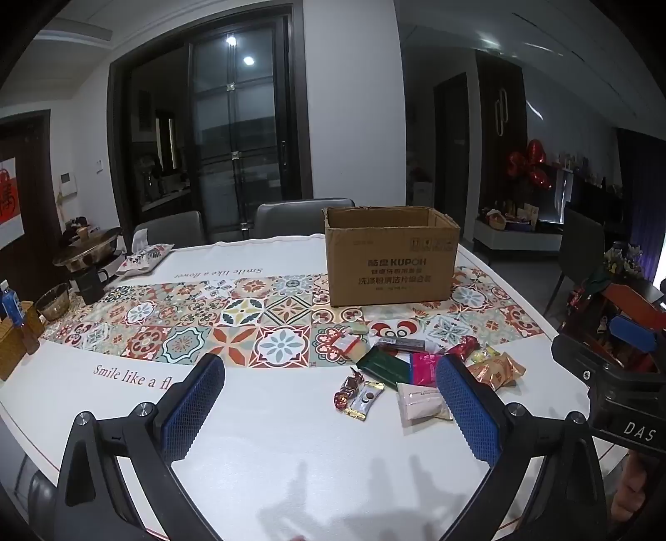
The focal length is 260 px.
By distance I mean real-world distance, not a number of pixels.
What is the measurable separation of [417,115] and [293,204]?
364.2cm

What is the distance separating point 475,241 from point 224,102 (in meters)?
2.679

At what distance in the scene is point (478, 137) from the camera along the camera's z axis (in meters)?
2.015

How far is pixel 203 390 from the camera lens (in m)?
0.081

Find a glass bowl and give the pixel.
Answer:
(52,299)

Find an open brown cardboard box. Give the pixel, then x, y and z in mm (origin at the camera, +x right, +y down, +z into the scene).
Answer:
[391,257], at (102, -43, 416)

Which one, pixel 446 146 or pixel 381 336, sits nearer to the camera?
pixel 381 336

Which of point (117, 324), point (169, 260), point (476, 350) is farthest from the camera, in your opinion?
point (169, 260)

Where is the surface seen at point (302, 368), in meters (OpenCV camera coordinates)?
(-0.038, 0.119, 0.342)

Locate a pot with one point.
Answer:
(90, 248)

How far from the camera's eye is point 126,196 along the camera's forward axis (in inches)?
58.28

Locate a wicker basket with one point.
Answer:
(12, 345)

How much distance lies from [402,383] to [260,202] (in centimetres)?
161.2

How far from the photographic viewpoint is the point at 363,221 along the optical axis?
20.89 inches

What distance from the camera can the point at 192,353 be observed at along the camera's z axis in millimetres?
368

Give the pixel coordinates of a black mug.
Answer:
[90, 284]

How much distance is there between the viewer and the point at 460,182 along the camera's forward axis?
2679 millimetres

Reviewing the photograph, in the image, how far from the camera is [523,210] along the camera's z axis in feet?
6.852

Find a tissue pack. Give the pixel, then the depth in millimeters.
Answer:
(144, 257), 657 millimeters

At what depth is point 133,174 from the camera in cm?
152.1

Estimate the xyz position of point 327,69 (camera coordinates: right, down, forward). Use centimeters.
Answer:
(-1.5, -127.1, 112.9)

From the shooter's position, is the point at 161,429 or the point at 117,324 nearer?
the point at 161,429

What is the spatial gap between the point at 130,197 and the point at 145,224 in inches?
44.02
